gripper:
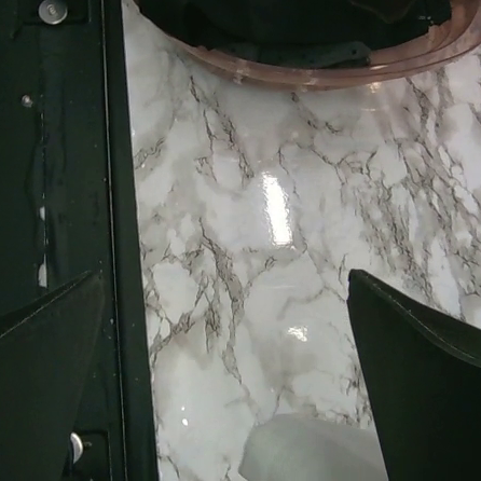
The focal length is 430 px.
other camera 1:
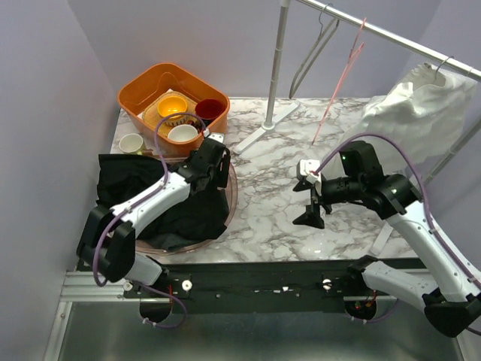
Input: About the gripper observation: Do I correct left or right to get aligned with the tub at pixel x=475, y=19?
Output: To bring the tool in line with the tub at pixel x=475, y=19, nudge it right.
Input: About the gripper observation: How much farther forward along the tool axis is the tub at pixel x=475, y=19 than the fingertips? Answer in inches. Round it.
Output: Looking down the gripper's axis, the fingertips are behind the tub at pixel x=475, y=19 by 11 inches.
